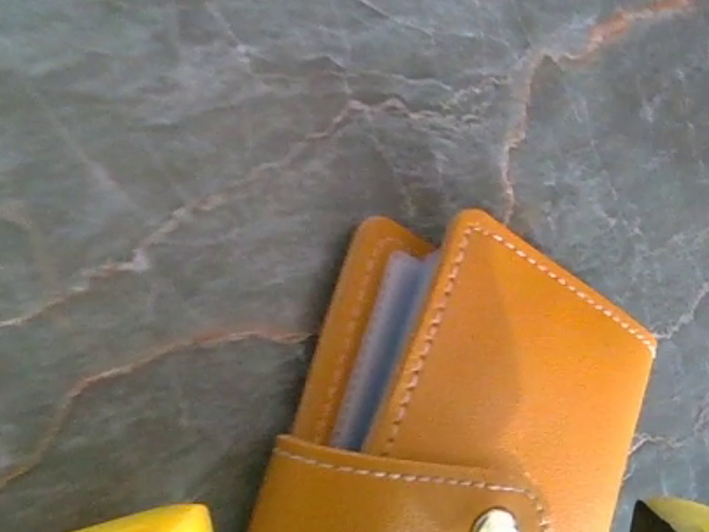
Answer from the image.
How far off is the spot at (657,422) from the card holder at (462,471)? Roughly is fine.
4 in
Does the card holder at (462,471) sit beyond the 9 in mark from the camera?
no
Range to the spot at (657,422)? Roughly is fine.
7 in
